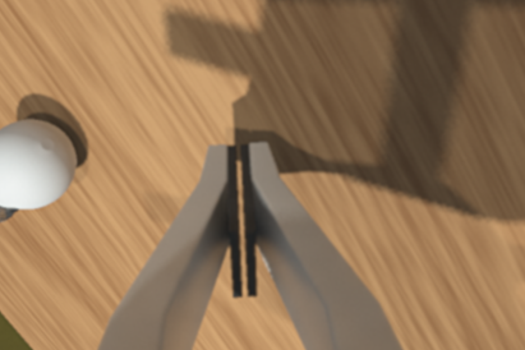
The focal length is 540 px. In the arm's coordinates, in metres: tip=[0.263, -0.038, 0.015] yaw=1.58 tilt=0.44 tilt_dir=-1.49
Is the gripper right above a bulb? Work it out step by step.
Bulb: pixel (23, 170)
Going straight down, the gripper lands at: (258, 147)
Offset right in the picture ≈ -0.070 m
Offset up in the picture ≈ -0.008 m
Picture right, in the arm's axes = (cos(yaw), sin(yaw)) = (cos(1.58), sin(1.58)) = (-0.009, 1.000)
Picture up, in the arm's axes = (-sin(yaw), cos(yaw)) = (-1.000, -0.009)
Move = offset right * picture right + offset up * picture up = -0.070 * (-0.009, 1.000) + (-0.008) * (-1.000, -0.009) = (0.009, -0.070) m
Target = tip + move = (0.263, -0.038) + (0.009, -0.070) = (0.272, -0.108) m
Distance to move = sqrt(0.009^2 + (-0.070)^2) = 0.071 m
Lined up (within 0.02 m)? 0.071 >= 0.02, so no
